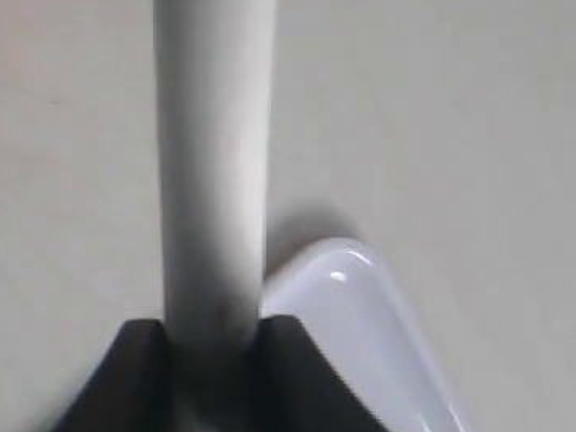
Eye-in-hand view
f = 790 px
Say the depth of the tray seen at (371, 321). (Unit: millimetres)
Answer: 367 millimetres.
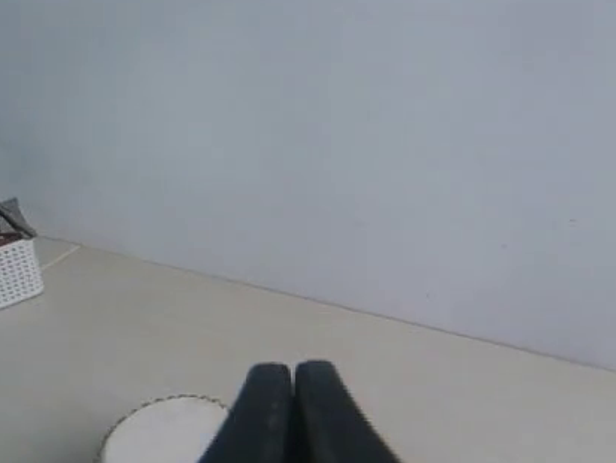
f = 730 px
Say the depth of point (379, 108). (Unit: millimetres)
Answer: 770 millimetres.
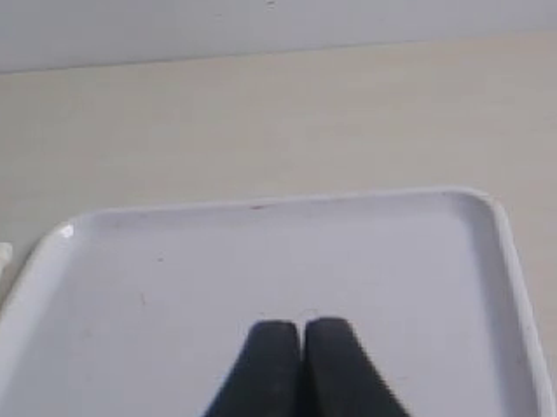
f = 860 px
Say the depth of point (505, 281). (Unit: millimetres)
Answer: 421 millimetres.
